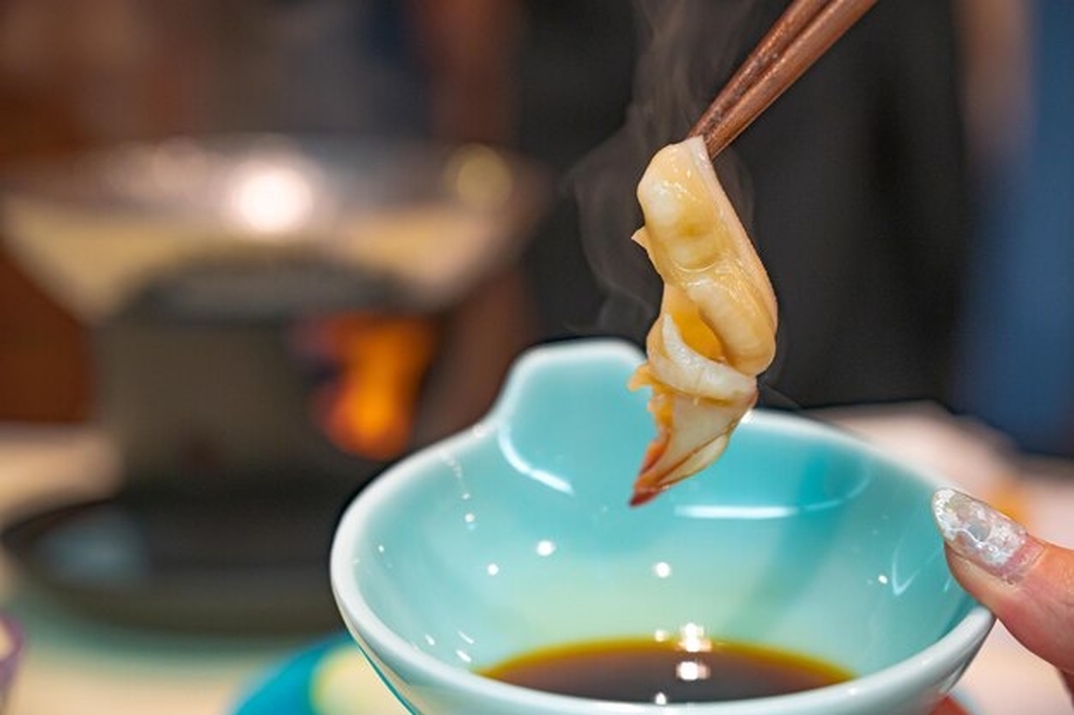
[request] How wide is the cooked shrimp from the gripper's point of view? Roughly is fine.
[reply] About 2 centimeters
[request] Work out how long the cooked shrimp is. Roughly is fine.
[reply] About 6 centimeters
